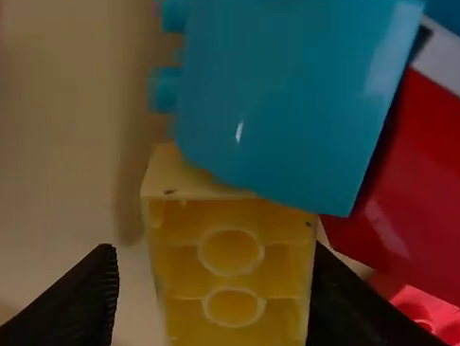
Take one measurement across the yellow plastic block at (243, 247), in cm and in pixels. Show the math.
Real size: about 3.2 cm
Edges: (150, 247), (314, 247)
Size in the image = 314 - 150 = 164 px
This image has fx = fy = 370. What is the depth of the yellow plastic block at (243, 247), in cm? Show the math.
Distance = focal length * real size / size in the image = 370 * 3.2 / 164 = 7.2 cm
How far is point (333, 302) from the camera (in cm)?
6.9
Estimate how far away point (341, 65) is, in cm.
5.0
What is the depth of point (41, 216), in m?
0.105
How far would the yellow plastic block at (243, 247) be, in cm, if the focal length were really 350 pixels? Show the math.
Distance = focal length * real size / size in the image = 350 * 3.2 / 164 = 6.8 cm
